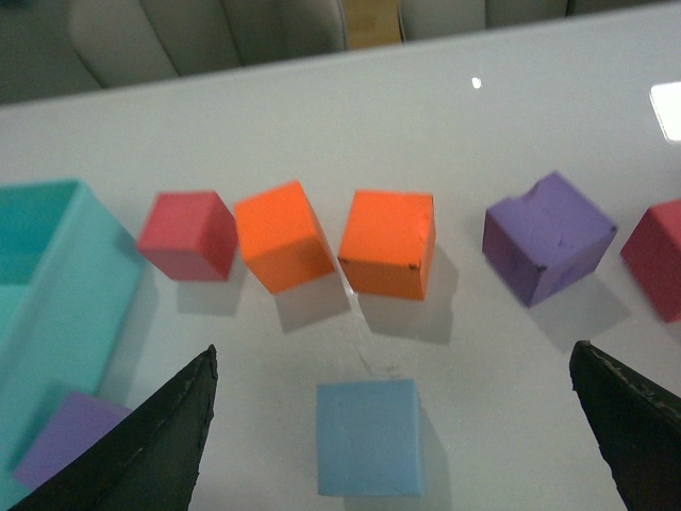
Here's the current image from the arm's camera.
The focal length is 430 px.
> does the gripper need to shift right to line up with the pink foam cube at <187, 240>
Return a boolean.
false
> I need the distance from the fingertips to the matte pale-blue foam cube at <367, 419>.
156 mm
